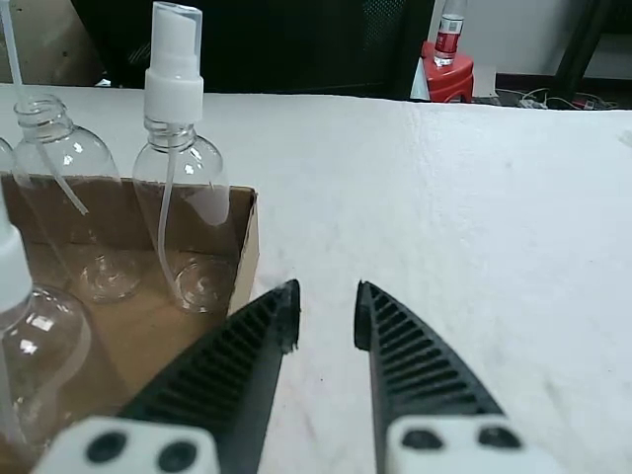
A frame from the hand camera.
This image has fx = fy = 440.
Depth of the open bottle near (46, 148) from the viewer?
about 220 mm
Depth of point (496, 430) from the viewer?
about 73 mm
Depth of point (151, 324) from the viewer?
about 294 mm
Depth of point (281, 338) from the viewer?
about 124 mm
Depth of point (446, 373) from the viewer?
about 92 mm
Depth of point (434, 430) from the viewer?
about 73 mm
